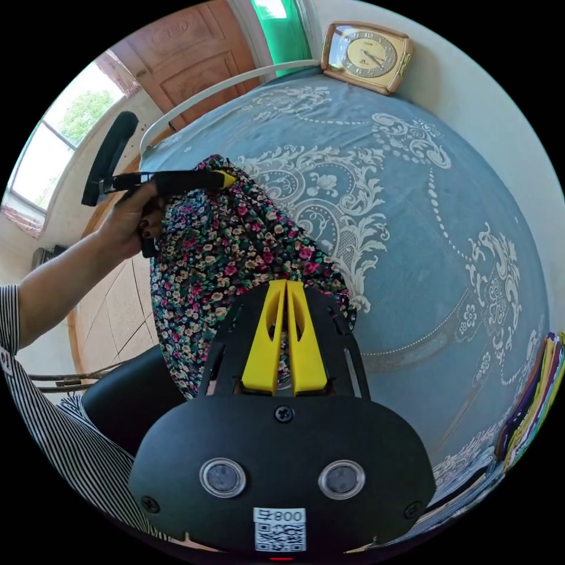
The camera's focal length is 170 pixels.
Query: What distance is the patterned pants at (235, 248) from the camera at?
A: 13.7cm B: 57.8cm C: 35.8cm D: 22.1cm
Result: D: 22.1cm
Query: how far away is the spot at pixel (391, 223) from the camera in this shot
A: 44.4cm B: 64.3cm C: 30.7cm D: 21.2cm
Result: D: 21.2cm
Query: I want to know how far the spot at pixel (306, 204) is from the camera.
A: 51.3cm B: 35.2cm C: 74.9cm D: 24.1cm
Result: D: 24.1cm
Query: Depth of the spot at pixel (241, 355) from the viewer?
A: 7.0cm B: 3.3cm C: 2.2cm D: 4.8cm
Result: A: 7.0cm
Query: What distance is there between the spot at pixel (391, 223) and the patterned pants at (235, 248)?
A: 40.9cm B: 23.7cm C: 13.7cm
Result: B: 23.7cm
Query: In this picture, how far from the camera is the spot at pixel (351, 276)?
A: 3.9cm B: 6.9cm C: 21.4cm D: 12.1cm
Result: C: 21.4cm
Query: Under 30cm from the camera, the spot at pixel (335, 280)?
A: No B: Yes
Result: B: Yes
